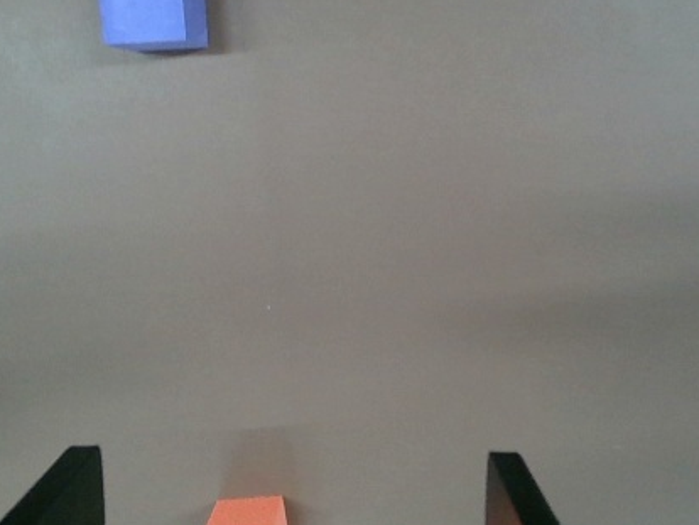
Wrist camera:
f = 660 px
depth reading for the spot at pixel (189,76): 0.507 meters.
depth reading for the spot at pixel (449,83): 0.500 meters.
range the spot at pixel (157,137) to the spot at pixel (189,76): 0.055 meters.
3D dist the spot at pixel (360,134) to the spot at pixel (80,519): 0.408 meters.
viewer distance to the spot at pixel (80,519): 0.141 meters.
